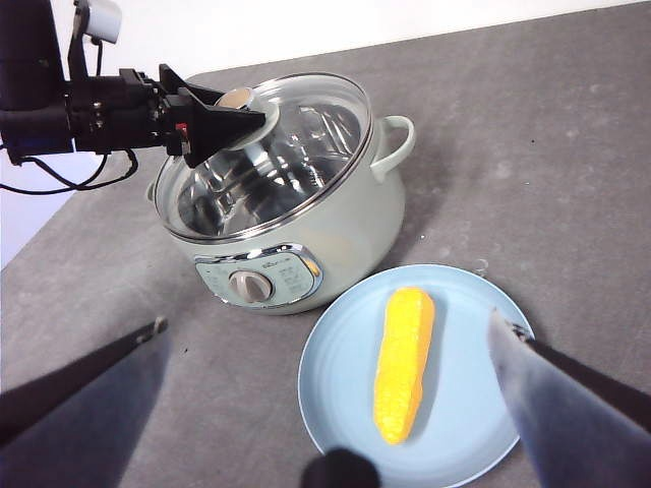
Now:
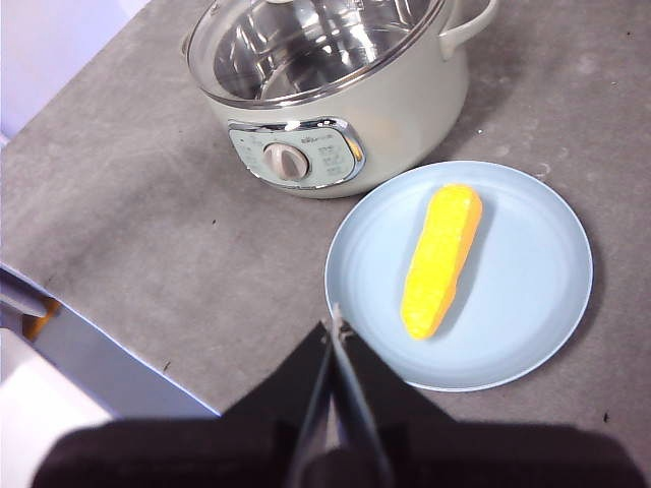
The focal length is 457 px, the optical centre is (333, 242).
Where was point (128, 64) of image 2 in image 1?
[97, 208]
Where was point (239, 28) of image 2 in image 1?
[197, 173]
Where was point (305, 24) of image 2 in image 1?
[256, 162]
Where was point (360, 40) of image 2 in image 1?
[308, 169]
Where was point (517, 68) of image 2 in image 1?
[446, 179]
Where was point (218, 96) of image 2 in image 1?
[183, 235]
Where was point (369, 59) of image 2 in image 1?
[319, 185]
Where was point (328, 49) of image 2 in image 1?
[279, 180]
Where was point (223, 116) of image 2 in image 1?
[189, 252]
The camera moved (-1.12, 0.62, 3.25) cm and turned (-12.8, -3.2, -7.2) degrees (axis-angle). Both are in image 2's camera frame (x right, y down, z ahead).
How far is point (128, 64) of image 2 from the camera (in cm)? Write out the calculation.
Same point in image 1: (97, 208)
Lens distortion: small
Without the rotation = (97, 208) rotated by (12.8, 3.2, 7.2) degrees = (130, 75)
Parallax in y = 75 - 64 = 11 px
Pixels from centre = 75 - 242 = -167 px
Depth = (focal length * move down - pixels from centre * move ahead) / parallax = (457 * 0.62 - (-167) * 3.25) / 11 = (283.34 - (-542.75)) / 11 = 826.09 / 11 = 75.1 cm
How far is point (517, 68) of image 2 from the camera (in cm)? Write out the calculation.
Same point in image 1: (446, 179)
Lens distortion: small
Without the rotation = (446, 179) rotated by (12.8, 3.2, 7.2) degrees = (495, 86)
Parallax in x = 495 - 517 = -22 px
Pixels from centre = 495 - 333 = 162 px
Depth = (focal length * move right - pixels from centre * move ahead) / parallax = (457 * (-1.12) - 162 * 3.25) / (-22) = (-511.84 - 526.5) / (-22) = -1038.34 / (-22) = 47.2 cm
